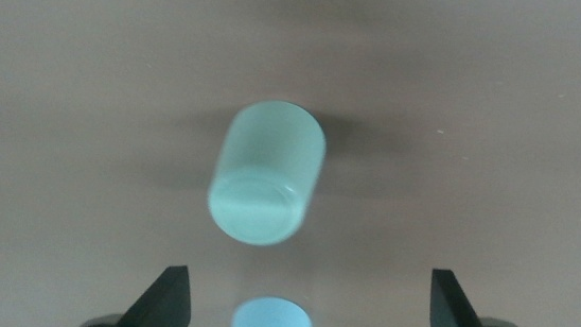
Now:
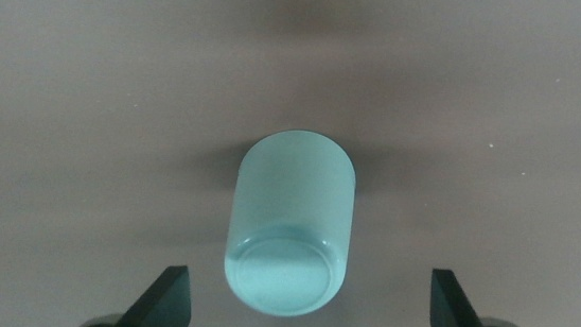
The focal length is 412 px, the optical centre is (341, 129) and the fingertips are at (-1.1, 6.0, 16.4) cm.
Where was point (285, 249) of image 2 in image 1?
[257, 191]
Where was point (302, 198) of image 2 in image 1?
[277, 154]
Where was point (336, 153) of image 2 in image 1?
[312, 124]
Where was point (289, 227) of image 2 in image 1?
[264, 175]
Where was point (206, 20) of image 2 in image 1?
[213, 2]
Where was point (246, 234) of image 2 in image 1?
[228, 176]
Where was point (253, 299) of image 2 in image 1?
[228, 227]
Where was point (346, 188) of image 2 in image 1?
[315, 152]
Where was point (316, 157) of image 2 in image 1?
[294, 125]
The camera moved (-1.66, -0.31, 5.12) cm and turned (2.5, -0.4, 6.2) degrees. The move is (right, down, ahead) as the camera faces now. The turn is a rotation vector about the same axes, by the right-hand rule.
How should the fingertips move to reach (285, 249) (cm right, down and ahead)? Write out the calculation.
Same point in image 1: (257, 191)
Lens distortion: small
With the camera's turn undone = (257, 191) rotated by (-2.5, 0.4, -6.2) degrees = (268, 218)
Parallax in y = 218 − 249 = -31 px
Pixels from centre = 218 − 129 = 89 px
Depth = (focal length × move down − pixels from centre × move ahead) ÷ parallax = (412 × (-0.31) − 89 × 5.12) ÷ (-31) = (-127.72 − 455.68) ÷ (-31) = -583.4 ÷ (-31) = 18.8 cm
Right of the camera = (x − centre x) × depth ÷ focal length = (285 − 341) × 18.8 ÷ 412 = -2.6 cm
Down from the camera = (y − centre y) × depth ÷ focal length = (249 − 129) × 18.8 ÷ 412 = 5.5 cm
Offset = (right, down, depth) − fingertips = (-2.6, 5.5, 18.8) − (-1.1, 6.0, 16.4) = (-1.5, -0.5, 2.4) cm
Between the fingers? no
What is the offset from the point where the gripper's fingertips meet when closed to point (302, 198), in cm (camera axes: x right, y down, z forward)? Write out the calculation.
Same point in image 1: (277, 154)
Lens distortion: small
With the camera's turn undone = (277, 154) rotated by (-2.5, 0.4, -6.2) degrees = (284, 179)
Parallax in y = 179 − 198 = -19 px
Pixels from centre = 179 − 129 = 50 px
Depth = (focal length × move down − pixels from centre × move ahead) ÷ parallax = (412 × (-0.31) − 50 × 5.12) ÷ (-19) = (-127.72 − 256) ÷ (-19) = -383.72 ÷ (-19) = 20.2 cm
Right of the camera = (x − centre x) × depth ÷ focal length = (302 − 341) × 20.2 ÷ 412 = -1.9 cm
Down from the camera = (y − centre y) × depth ÷ focal length = (198 − 129) × 20.2 ÷ 412 = 3.4 cm
Offset = (right, down, depth) − fingertips = (-1.9, 3.4, 20.2) − (-1.1, 6.0, 16.4) = (-0.8, -2.6, 3.8) cm
Between the fingers? no
